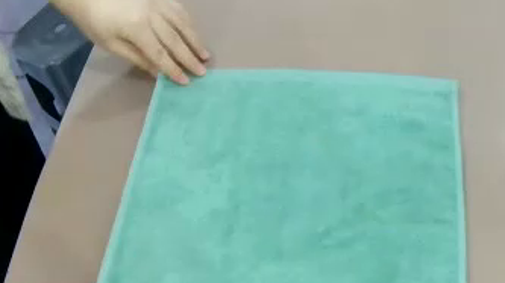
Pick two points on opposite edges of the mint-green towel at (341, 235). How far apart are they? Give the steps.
Real size ≈ 33.7 cm
Opposite edges: (114, 224), (464, 241)
Size in pixels = sqrt((464 - 114)^2 + (241 - 224)^2) = 350 px
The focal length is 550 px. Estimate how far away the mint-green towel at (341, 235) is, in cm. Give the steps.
Distance = focal length * real size / size in pixels = 550 * 33.7 / 350 = 53.0 cm
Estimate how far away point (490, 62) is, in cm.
57.8
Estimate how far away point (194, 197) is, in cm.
53.0
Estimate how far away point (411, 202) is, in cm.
50.9
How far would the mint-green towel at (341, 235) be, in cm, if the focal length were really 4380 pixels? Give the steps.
Distance = focal length * real size / size in pixels = 4380 * 33.7 / 350 = 421.7 cm
